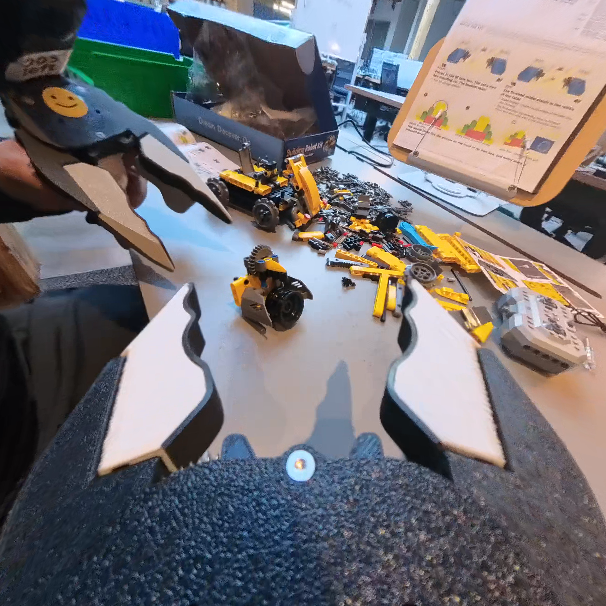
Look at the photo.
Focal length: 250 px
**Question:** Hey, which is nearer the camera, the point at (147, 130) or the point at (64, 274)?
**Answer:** The point at (147, 130).

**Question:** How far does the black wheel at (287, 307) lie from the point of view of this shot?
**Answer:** 23 cm.

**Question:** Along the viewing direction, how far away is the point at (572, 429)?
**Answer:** 21 cm.

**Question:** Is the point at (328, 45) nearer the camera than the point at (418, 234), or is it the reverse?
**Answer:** The point at (418, 234).

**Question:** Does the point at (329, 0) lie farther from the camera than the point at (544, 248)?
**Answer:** Yes.

